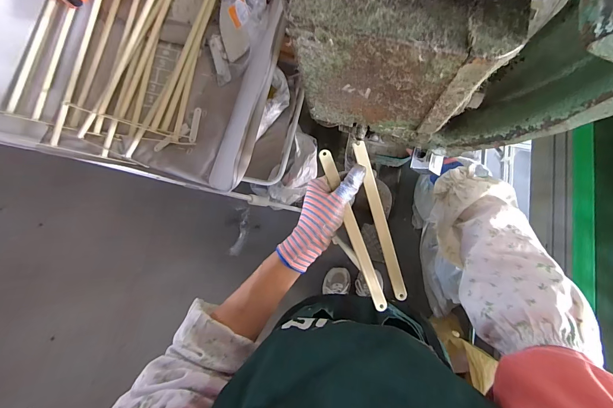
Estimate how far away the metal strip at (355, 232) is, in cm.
42.3
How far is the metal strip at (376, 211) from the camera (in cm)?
43.0
